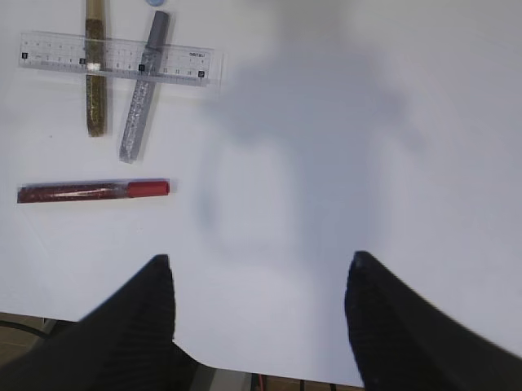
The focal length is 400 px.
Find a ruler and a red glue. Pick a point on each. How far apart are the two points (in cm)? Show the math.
Ruler: at (119, 57), depth ≈ 34.4 cm
Red glue: at (94, 190), depth ≈ 34.4 cm
Gap in the image plane ≈ 11.6 cm
Depth gap = 34.4 − 34.4 = 0.0 cm
Straight-line distance = √(gap in the image plane² + depth gap²) = √(11.6² + 0.0²) = 11.6 cm
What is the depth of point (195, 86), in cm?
35.0
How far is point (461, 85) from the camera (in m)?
0.342
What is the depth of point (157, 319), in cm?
9.9
